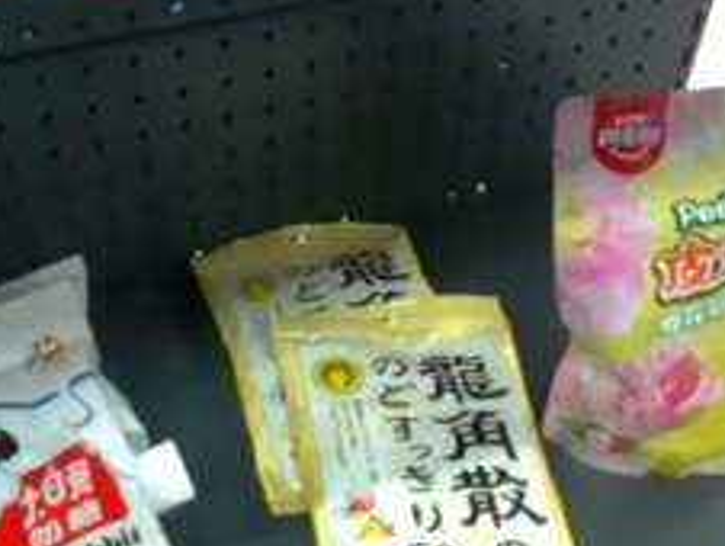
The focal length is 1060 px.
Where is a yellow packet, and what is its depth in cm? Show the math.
Position in the image: (434, 499)
Edges: (308, 480), (539, 448)
Apparent size = √((539 − 308)² + (480 − 448)²) = 233 px
Physical size ≈ 12.0 cm
Depth = focal length × physical size ÷ apparent size = 1060 × 12.0 ÷ 233 = 54.6 cm
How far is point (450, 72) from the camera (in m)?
0.625
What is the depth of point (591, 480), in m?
0.548
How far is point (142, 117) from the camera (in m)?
0.578
